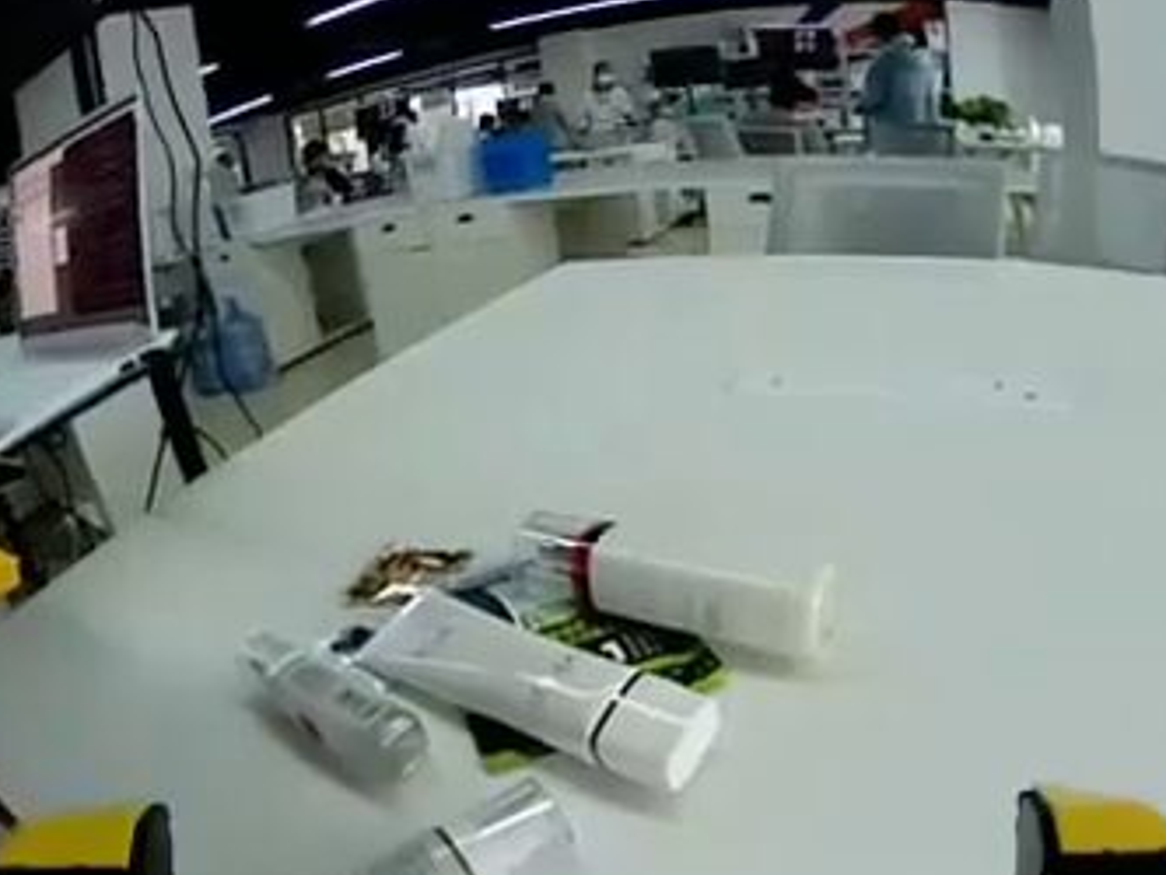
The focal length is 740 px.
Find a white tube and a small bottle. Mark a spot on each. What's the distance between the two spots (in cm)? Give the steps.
White tube: pixel (642, 726), depth ≈ 27.0 cm
Small bottle: pixel (453, 873), depth ≈ 22.0 cm
Gap in the image plane ≈ 7.6 cm
Depth gap = 27.0 − 22.0 = 5.0 cm
Total distance = √(gap in the image plane² + depth gap²) = √(7.6² + 5.0²) = 9.1 cm
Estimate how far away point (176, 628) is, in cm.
41.8
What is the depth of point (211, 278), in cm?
342.8
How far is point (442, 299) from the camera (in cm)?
295.7
